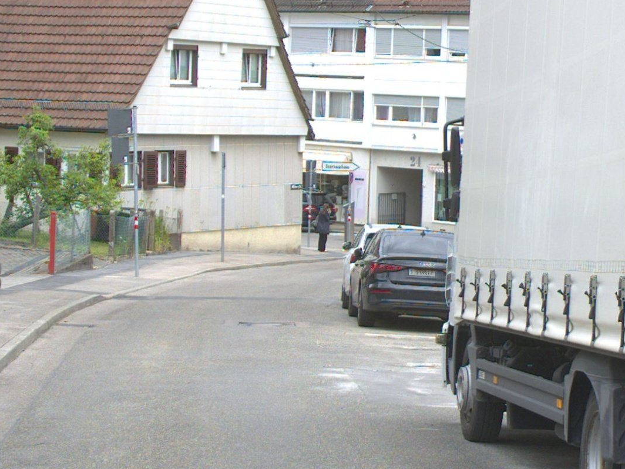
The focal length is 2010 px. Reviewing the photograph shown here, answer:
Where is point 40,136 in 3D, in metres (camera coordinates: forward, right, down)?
(58.10, -7.83, -2.79)

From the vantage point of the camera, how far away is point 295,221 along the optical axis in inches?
2469

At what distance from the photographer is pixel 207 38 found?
58264 mm

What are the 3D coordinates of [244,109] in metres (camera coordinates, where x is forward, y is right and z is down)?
(60.10, -2.03, -3.70)

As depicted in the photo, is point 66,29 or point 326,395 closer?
point 326,395

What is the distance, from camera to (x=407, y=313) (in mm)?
28561

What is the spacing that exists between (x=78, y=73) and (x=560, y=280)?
48690 mm

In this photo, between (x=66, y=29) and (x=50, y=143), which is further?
(x=66, y=29)

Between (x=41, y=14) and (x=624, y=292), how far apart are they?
174 ft

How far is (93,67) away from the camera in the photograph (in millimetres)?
58182

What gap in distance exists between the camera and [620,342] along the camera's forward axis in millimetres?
9270

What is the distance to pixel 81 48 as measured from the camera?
58.9 metres

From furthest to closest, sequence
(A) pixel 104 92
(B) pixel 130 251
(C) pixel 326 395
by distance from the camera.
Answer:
(A) pixel 104 92 → (B) pixel 130 251 → (C) pixel 326 395

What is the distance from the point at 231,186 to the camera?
60115 millimetres

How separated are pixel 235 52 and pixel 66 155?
588 cm

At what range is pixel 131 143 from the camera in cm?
5302

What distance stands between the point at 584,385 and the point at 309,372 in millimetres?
9735

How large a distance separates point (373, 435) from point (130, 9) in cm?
4575

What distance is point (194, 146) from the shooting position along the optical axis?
58.6m

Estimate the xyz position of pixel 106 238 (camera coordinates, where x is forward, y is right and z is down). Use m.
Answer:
(45.93, -4.71, 0.09)

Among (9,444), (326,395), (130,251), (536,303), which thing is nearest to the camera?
(536,303)

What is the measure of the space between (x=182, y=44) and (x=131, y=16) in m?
2.40

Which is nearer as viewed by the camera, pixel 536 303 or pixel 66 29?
pixel 536 303
